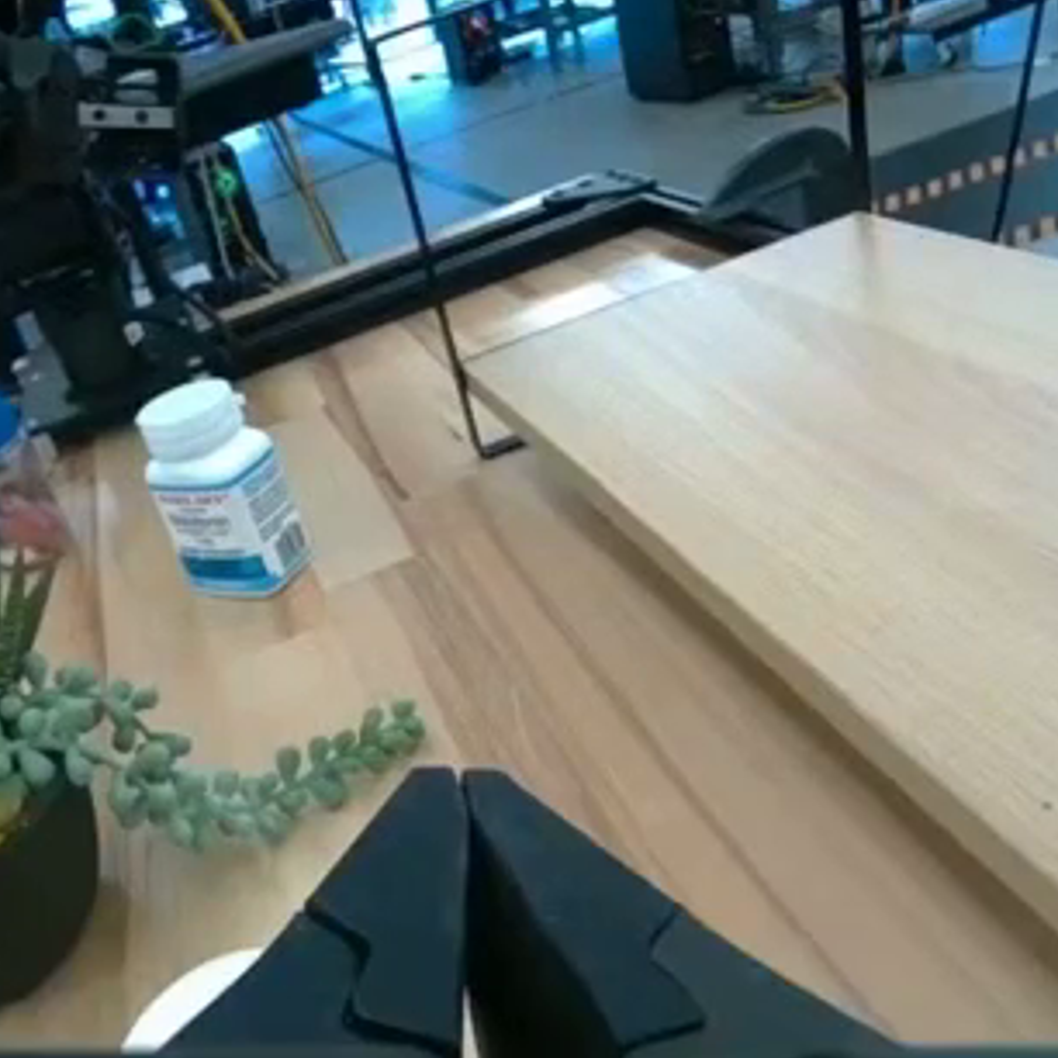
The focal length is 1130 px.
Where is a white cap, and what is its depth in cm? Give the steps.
Location: (198, 416)
Opposite edges: (146, 442), (239, 396)
Size in pixels = sqrt((239 - 146)^2 + (442 - 396)^2) = 104 px
Physical size ≈ 4.1 cm
Depth = focal length * physical size / size in pixels = 1130 * 4.1 / 104 = 44.5 cm
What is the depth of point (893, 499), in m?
0.311
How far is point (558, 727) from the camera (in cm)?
34.4
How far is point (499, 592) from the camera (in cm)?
41.9
